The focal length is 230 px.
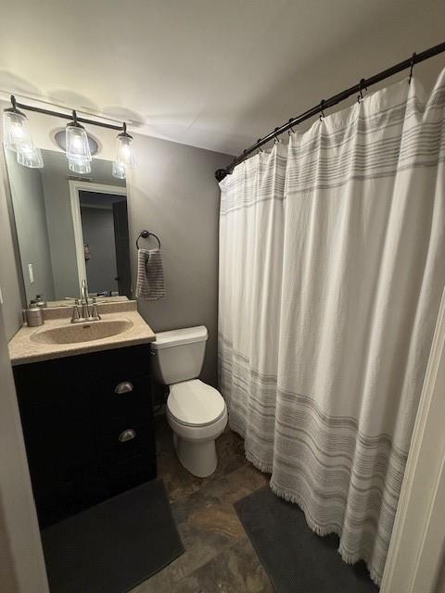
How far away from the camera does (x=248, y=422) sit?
159 cm

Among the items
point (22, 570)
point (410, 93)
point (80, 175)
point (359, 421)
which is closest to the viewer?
point (22, 570)

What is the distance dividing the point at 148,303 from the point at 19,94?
53.5 inches

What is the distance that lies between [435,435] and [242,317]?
119 cm

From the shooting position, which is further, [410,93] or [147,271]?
[147,271]

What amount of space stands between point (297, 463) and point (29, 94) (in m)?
2.47

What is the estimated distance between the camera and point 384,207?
88 centimetres

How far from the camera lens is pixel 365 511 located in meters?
1.01

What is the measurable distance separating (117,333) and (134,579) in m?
1.17

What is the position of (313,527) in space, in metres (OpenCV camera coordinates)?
(0.47, 1.18, 1.19)

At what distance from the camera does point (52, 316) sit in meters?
1.53

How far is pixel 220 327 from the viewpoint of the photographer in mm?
2012

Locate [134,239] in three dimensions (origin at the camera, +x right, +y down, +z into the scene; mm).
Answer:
(-639, -416, 1699)

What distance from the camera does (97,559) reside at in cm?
109

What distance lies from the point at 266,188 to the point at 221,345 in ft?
4.17

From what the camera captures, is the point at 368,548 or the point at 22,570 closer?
the point at 22,570

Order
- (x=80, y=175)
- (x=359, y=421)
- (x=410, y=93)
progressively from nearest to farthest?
1. (x=410, y=93)
2. (x=359, y=421)
3. (x=80, y=175)

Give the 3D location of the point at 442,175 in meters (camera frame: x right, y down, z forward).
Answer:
(0.69, -0.38, 0.73)

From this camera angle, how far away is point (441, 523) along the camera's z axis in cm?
51

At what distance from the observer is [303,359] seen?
119 cm

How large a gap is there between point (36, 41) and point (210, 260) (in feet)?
4.72

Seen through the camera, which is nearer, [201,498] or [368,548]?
[368,548]

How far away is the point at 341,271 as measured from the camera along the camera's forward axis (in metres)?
0.97
